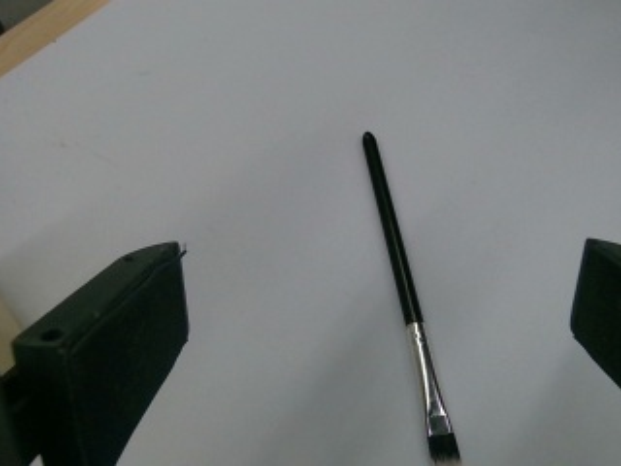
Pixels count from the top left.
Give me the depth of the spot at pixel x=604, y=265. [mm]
79

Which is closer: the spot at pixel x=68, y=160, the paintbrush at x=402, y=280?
paintbrush at x=402, y=280

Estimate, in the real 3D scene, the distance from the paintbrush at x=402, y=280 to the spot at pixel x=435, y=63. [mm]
137

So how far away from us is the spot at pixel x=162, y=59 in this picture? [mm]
285

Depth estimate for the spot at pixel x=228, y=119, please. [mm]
246

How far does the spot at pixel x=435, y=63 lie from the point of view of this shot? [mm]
238

